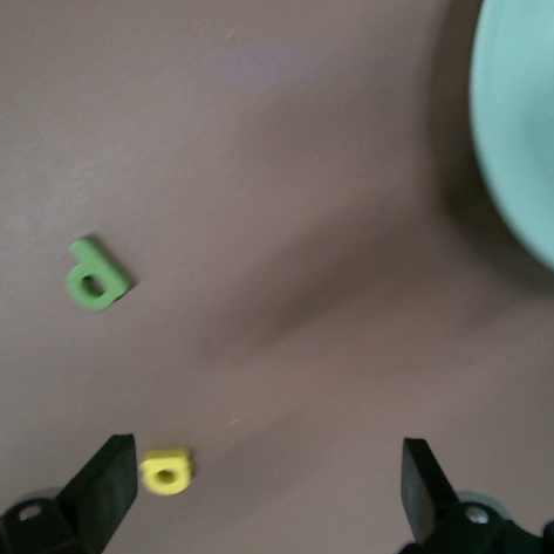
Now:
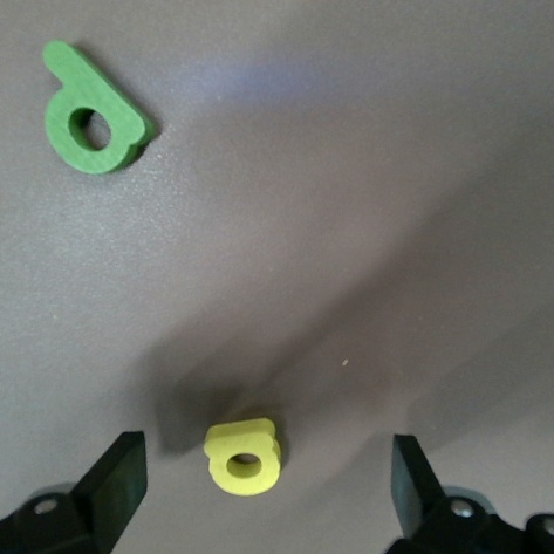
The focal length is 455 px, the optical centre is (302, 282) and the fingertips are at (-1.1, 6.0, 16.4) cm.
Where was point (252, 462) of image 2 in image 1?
[172, 474]
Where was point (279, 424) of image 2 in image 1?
[192, 452]
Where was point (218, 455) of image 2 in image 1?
[150, 469]
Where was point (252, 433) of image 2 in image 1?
[174, 458]
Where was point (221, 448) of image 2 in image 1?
[153, 465]
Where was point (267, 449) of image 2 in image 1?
[182, 468]
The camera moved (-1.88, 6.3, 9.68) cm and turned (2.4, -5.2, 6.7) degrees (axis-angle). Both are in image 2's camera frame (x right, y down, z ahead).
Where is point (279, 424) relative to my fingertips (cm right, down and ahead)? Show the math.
Same point in image 1: (192, 452)
Lens distortion: small
Corrected for the turn = (192, 452) rotated by (-2.4, 5.2, -6.7) degrees = (255, 481)
Disparity in y = 481 - 424 = 57 px
Pixels from centre = 481 - 282 = 199 px
Depth = (focal length · move down - pixels from centre · move ahead) / disparity = (455 · 6.3 - 199 · 9.68) / 57 = (2866.5 - 1926.32) / 57 = 940.18 / 57 = 16.5 cm
Right of the camera = (x - centre x) · depth / focal length = (279 - 302) · 16.5 / 455 = -0.8 cm
Down from the camera = (y - centre y) · depth / focal length = (424 - 282) · 16.5 / 455 = 5.1 cm
Offset = (right, down, depth) - fingertips = (-0.8, 5.1, 16.5) - (-1.1, 6.0, 16.4) = (0.3, -0.9, 0.1) cm
Between the fingers? yes
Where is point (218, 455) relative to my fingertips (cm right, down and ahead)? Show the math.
Same point in image 1: (150, 469)
Lens distortion: small
Corrected for the turn = (150, 469) rotated by (-2.4, 5.2, -6.7) degrees = (216, 501)
Disparity in y = 501 - 455 = 46 px
Pixels from centre = 501 - 282 = 219 px
Depth = (focal length · move down - pixels from centre · move ahead) / disparity = (455 · 6.3 - 219 · 9.68) / 46 = (2866.5 - 2119.92) / 46 = 746.58 / 46 = 16.2 cm
Right of the camera = (x - centre x) · depth / focal length = (218 - 302) · 16.2 / 455 = -3.0 cm
Down from the camera = (y - centre y) · depth / focal length = (455 - 282) · 16.2 / 455 = 6.2 cm
Offset = (right, down, depth) - fingertips = (-3.0, 6.2, 16.2) - (-1.1, 6.0, 16.4) = (-1.9, 0.2, -0.2) cm
Between the fingers? yes
